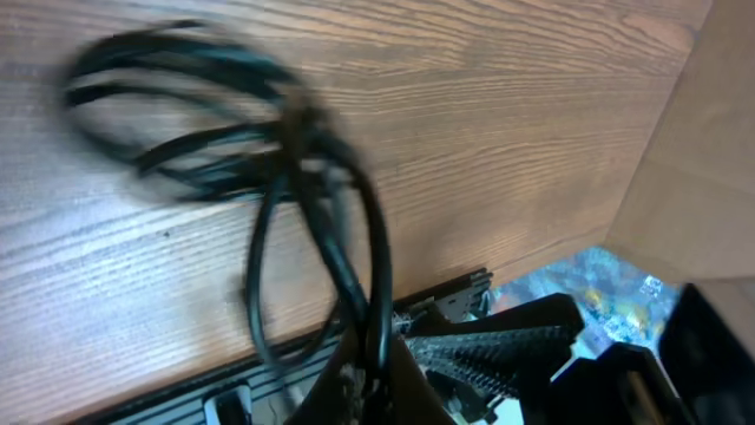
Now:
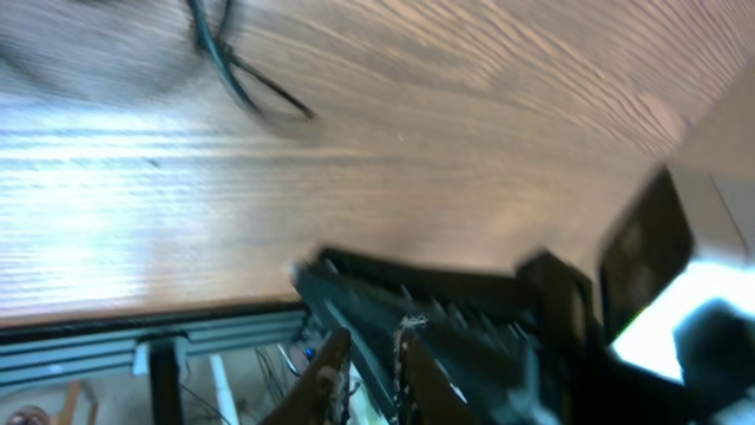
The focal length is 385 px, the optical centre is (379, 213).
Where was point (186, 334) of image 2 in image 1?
[246, 382]
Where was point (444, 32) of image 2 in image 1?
[397, 27]
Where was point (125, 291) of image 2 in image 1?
[178, 356]
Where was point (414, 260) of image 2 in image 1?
[445, 252]
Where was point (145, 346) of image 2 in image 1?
[211, 402]
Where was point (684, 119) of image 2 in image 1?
[687, 27]
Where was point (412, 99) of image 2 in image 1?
[388, 101]
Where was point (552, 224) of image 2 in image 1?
[577, 176]
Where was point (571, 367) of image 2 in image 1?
moved
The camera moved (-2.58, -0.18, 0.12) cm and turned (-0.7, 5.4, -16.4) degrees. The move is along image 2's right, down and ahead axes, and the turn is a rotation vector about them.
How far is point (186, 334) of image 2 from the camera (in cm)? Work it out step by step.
In image 1: (246, 382)
Lens distortion: small
With the camera's turn undone = (246, 382) rotated by (0.7, -5.4, 16.4) degrees = (161, 332)
Disparity in x = 161 - 186 = -25 px
Pixels from centre = 161 - 379 = -218 px
Depth = (focal length * move right - pixels from centre * move ahead) / disparity = (385 * (-2.58) - (-218) * 0.12) / (-25) = (-993.3 - (-26.16)) / (-25) = -967.14 / (-25) = 38.7 cm
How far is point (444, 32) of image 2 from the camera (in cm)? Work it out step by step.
In image 1: (397, 27)
Lens distortion: small
With the camera's turn undone = (397, 27) rotated by (0.7, -5.4, 16.4) degrees = (414, 30)
Disparity in x = 414 - 444 = -30 px
Pixels from centre = 414 - 379 = 35 px
Depth = (focal length * move right - pixels from centre * move ahead) / disparity = (385 * (-2.58) - 35 * 0.12) / (-30) = (-993.3 - 4.2) / (-30) = -997.5 / (-30) = 33.2 cm
